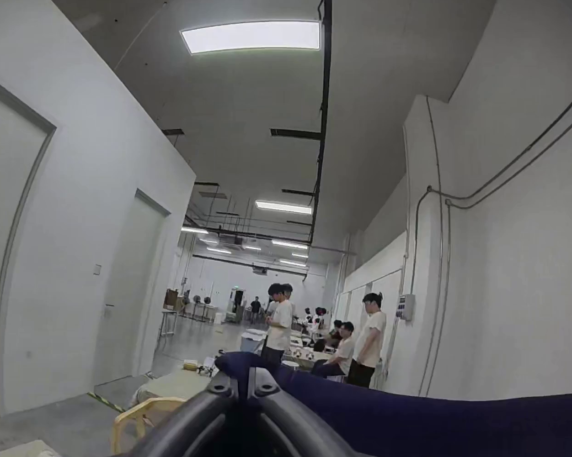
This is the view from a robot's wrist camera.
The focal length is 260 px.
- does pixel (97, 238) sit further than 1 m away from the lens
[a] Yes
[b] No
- a
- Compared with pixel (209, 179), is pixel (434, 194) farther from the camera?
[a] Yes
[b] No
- b
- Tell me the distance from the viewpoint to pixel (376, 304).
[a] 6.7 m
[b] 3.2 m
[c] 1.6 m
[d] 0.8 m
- b
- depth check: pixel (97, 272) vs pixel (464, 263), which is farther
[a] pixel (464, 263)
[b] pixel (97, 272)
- a
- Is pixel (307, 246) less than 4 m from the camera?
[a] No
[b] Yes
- a
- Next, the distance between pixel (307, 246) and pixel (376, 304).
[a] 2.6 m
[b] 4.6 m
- b
